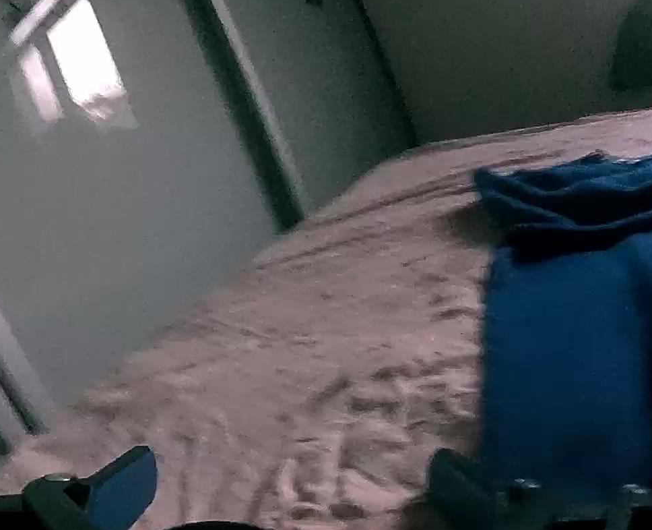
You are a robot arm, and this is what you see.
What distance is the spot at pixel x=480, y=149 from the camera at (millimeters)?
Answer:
Around 706 mm
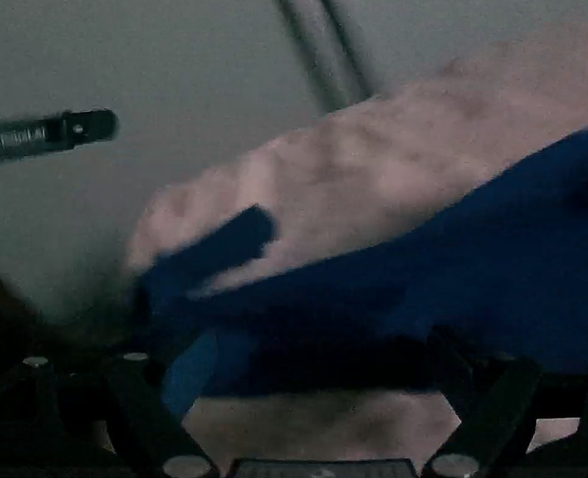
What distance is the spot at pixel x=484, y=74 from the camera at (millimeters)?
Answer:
Around 290 mm
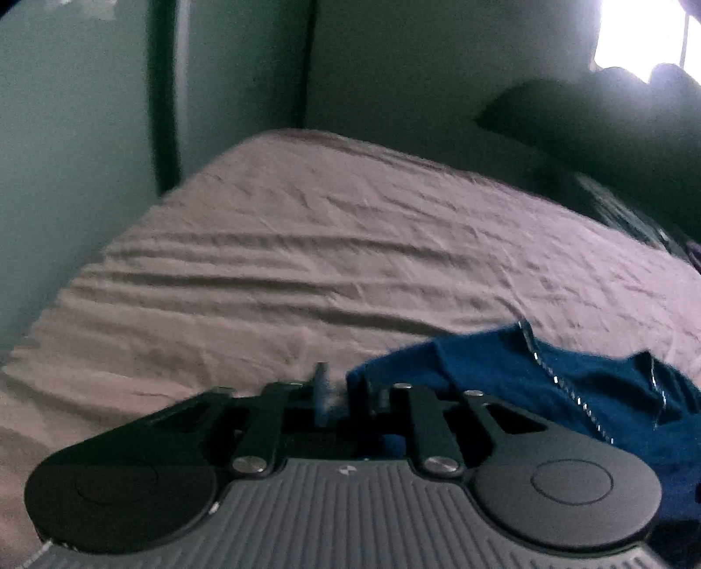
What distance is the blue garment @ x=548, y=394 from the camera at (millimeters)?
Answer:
Around 192 mm
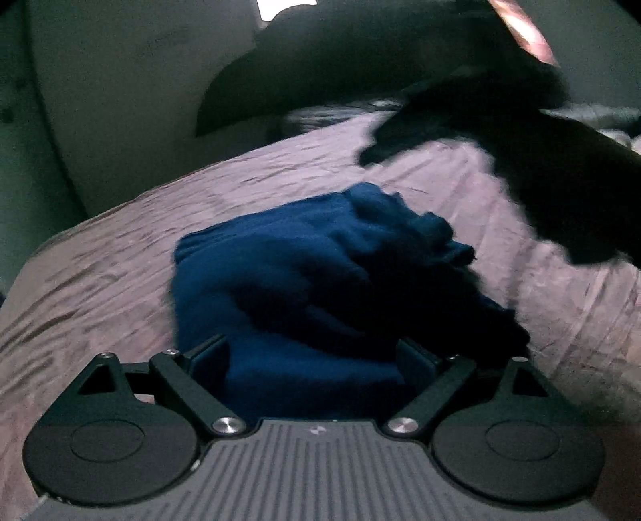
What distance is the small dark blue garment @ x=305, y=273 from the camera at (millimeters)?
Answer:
Around 179 mm
